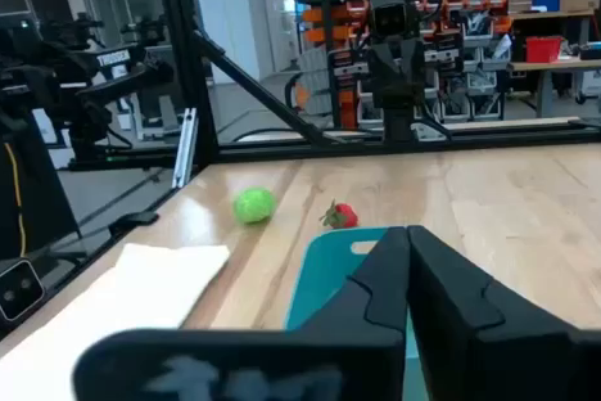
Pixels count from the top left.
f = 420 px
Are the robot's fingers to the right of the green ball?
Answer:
yes
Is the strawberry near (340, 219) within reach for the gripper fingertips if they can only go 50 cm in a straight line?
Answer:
yes
